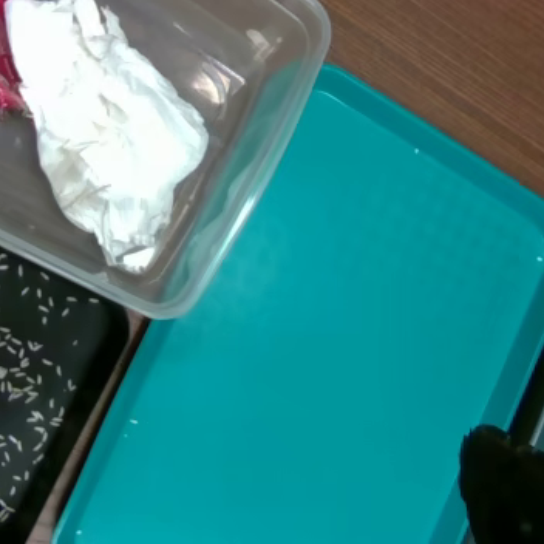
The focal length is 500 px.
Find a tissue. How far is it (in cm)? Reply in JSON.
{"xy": [121, 132], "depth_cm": 30.0}
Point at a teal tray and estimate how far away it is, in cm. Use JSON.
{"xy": [303, 399], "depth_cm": 37.7}
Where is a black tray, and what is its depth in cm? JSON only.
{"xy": [84, 336], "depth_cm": 33.6}
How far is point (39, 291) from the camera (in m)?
0.328
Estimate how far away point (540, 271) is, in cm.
42.6
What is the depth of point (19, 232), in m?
0.313
